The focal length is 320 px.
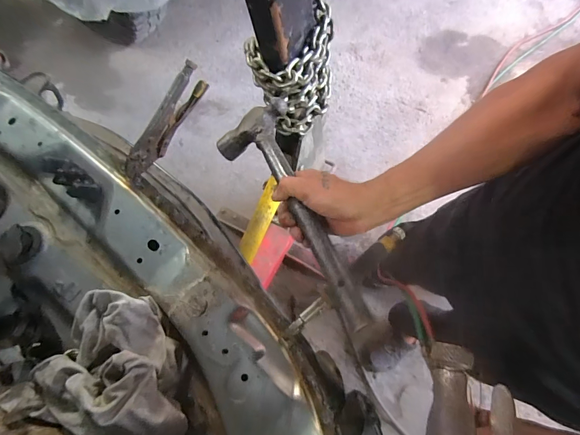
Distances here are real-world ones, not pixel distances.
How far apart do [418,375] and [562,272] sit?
3.395 ft

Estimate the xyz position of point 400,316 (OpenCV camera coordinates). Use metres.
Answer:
(0.364, 0.324, 1.065)

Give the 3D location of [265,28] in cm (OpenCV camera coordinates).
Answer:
(-4.0, -30.8, 52.9)

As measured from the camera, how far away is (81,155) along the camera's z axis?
0.57 meters

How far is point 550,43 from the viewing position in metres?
1.65

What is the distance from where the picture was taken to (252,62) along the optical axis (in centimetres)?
61.1

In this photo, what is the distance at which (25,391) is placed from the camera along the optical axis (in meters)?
0.49

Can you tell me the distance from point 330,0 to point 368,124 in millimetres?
790

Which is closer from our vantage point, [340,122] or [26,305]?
[26,305]

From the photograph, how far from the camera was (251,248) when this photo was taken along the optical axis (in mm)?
887

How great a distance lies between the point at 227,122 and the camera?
5.091ft

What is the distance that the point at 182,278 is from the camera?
0.47 m

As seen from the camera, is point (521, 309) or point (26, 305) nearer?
point (521, 309)

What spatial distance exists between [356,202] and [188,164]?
1.24 m

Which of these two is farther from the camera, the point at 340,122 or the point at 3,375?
the point at 340,122

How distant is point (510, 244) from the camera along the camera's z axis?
36.6 cm

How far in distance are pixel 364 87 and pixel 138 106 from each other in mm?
1128

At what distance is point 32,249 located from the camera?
54.6 cm

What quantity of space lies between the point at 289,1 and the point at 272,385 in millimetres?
568

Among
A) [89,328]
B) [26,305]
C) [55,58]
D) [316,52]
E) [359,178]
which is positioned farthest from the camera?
[55,58]

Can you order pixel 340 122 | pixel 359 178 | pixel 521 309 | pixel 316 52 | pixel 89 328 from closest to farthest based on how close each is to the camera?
pixel 521 309, pixel 89 328, pixel 316 52, pixel 359 178, pixel 340 122

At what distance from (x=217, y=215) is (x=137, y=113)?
0.77 meters

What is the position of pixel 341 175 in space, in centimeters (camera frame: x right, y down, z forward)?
(21.8, -17.9, 137.9)
